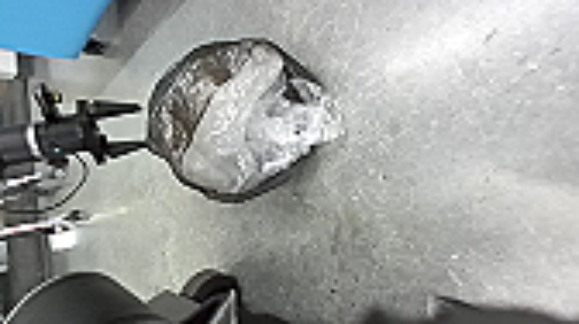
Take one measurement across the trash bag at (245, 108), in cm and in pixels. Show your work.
True size ≈ 26.2 cm
Endpoints: (174, 166), (298, 66)
Size in the image = sqrt((298 - 174)^2 + (166 - 66)^2) = 159 px
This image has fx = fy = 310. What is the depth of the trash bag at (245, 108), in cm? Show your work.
Distance from the camera = focal length * true size / size in the image = 310 * 26.2 / 159 = 51.1 cm
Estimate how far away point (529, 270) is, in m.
0.38
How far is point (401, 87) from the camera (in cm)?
47.4
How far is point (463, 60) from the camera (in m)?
0.42
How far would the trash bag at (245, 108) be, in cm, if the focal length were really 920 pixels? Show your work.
Distance from the camera = focal length * true size / size in the image = 920 * 26.2 / 159 = 151.6 cm
